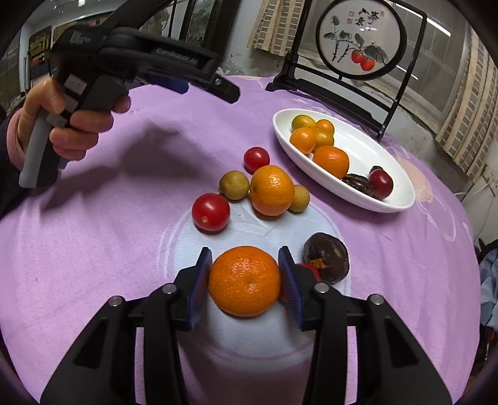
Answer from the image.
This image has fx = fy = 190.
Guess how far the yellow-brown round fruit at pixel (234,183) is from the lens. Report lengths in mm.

That's 167 millimeters.

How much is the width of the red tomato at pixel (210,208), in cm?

Best guess: 2.9 centimeters.

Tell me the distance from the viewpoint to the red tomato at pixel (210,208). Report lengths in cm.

Estimated at 13.8 centimeters.

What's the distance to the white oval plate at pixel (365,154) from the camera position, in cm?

Depth: 31.1 centimeters.

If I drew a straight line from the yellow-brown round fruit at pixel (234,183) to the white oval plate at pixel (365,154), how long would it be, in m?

Roughly 0.292 meters in a straight line.

